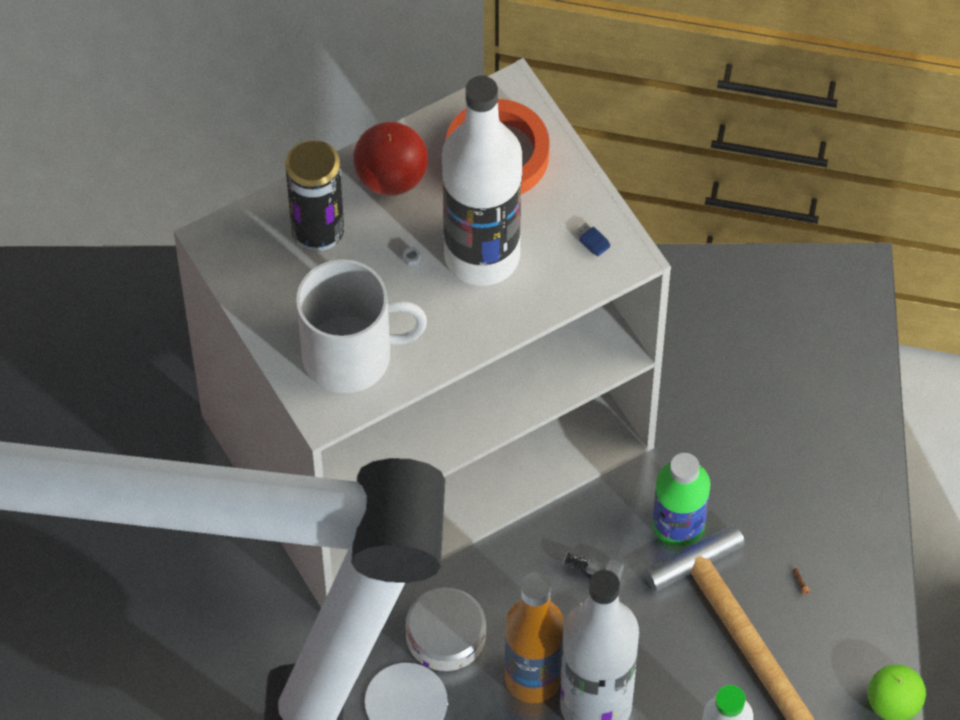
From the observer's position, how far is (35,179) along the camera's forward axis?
511.1 centimetres

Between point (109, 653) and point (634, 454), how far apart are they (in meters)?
0.610

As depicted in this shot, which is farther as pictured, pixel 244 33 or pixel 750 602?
pixel 244 33

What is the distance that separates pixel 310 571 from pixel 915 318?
56.22 inches

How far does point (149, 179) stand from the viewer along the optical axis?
5.111 meters

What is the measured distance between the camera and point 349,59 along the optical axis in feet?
17.091

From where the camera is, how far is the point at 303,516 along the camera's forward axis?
309.0cm

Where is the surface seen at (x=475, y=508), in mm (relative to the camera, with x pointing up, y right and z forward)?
(-161, -5, 3819)

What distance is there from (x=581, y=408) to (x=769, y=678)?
382mm

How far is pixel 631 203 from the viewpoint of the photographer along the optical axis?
4771mm

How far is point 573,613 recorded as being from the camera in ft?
11.636

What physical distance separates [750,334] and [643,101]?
0.691m

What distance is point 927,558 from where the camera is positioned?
482.0 cm

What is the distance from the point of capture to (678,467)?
3697 millimetres

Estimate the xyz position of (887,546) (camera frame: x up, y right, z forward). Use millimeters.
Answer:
(-202, 441, 3806)

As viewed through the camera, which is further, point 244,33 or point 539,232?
point 244,33
